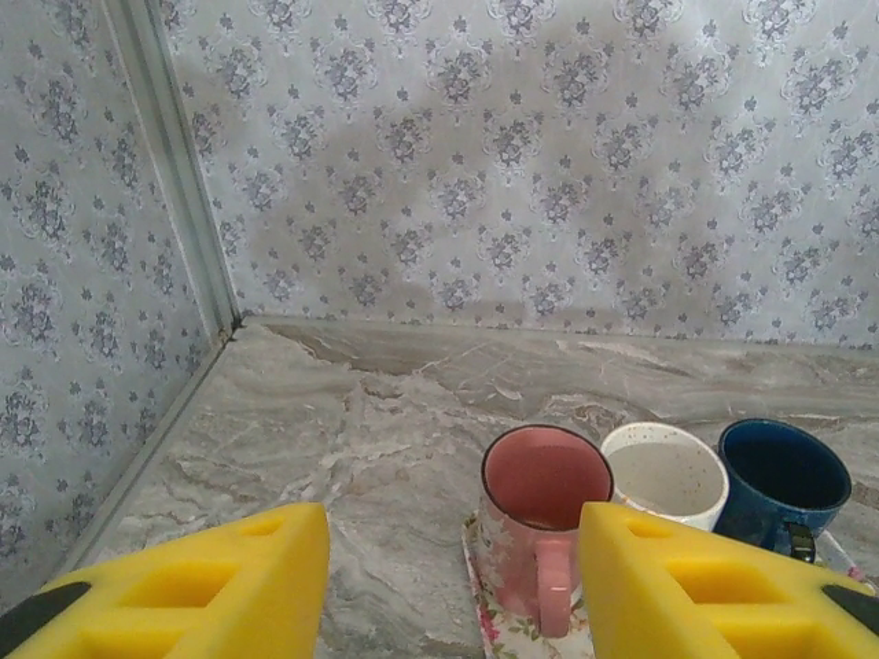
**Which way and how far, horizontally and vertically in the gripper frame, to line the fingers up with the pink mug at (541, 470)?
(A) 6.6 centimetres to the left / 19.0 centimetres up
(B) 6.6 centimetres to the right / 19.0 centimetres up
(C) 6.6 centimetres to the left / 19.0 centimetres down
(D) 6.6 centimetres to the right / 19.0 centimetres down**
D

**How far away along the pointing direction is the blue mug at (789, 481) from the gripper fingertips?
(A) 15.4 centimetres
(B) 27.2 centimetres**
B

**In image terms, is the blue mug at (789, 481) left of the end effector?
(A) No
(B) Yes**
A

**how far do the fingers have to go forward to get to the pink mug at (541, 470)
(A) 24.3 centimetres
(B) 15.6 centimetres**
A

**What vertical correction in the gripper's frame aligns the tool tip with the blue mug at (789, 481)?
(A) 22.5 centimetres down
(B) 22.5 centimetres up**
A

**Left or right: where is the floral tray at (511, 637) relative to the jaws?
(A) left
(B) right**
B

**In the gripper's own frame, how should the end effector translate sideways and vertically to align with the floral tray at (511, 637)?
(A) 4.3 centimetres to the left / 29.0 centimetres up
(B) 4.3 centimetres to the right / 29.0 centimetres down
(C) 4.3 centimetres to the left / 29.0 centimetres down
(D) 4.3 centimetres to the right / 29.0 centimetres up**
B

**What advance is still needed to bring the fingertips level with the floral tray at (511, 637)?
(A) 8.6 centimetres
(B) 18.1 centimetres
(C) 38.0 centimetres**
B

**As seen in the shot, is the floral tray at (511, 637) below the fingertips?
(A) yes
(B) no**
A

